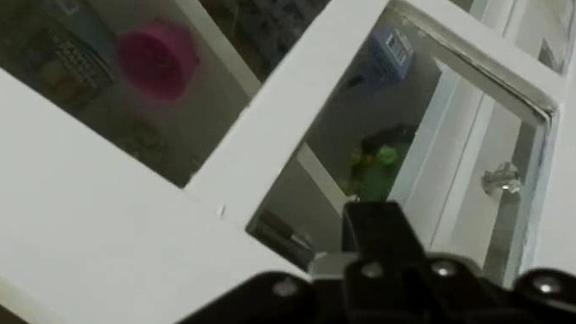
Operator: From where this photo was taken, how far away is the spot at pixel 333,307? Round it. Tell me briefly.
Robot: The range from the camera to the spot at pixel 333,307 is 12 cm.
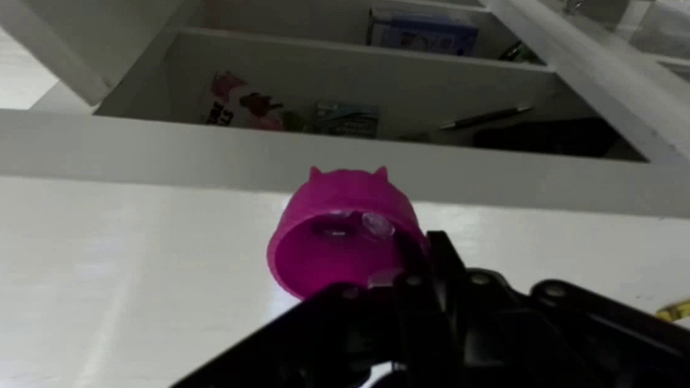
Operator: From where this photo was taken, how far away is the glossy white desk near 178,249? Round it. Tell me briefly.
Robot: The range from the camera to the glossy white desk near 178,249 is 26 cm.
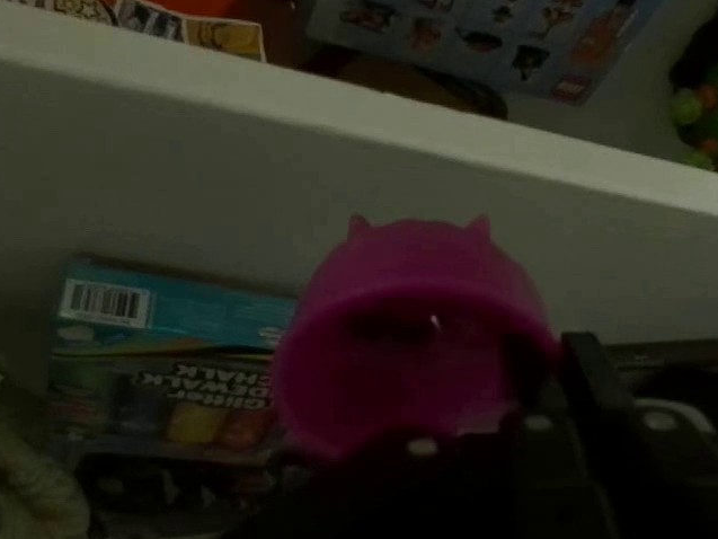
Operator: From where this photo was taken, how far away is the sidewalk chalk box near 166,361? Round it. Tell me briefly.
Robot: The range from the camera to the sidewalk chalk box near 166,361 is 28 cm.
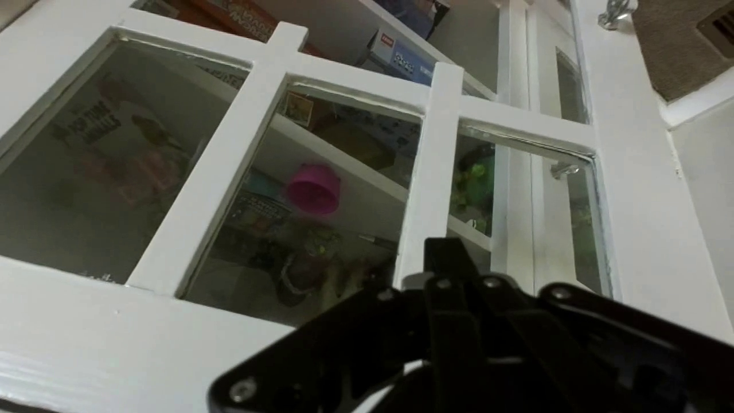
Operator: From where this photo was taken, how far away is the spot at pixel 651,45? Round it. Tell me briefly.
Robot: The range from the camera to the spot at pixel 651,45 is 101 cm.
